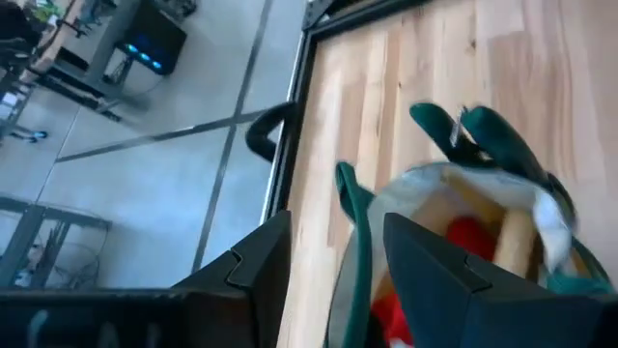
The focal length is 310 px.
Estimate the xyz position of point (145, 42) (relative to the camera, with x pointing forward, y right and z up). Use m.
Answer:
(2.765, -1.476, 1.202)

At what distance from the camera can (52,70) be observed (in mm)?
2575

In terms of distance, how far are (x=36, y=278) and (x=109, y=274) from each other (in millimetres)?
532

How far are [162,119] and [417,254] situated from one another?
3021 millimetres

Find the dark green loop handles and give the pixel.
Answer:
(483, 130)

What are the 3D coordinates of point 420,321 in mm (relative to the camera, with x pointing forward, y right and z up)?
(80, 28, -37)

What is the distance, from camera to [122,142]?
306.8cm

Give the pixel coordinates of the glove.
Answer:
(474,238)

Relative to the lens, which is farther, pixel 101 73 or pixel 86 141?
pixel 86 141

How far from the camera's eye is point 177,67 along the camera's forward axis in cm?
298.4

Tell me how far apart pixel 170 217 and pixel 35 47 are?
184.2cm

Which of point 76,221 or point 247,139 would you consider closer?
point 247,139

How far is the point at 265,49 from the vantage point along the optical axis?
2214 mm

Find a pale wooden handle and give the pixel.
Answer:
[518, 241]

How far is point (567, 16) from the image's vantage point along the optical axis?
0.986 feet

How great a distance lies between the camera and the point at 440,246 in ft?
0.255

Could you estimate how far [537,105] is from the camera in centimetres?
28.8

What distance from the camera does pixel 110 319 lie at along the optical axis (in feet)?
0.114

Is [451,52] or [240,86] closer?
[451,52]

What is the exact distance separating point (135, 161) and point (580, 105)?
3.034m
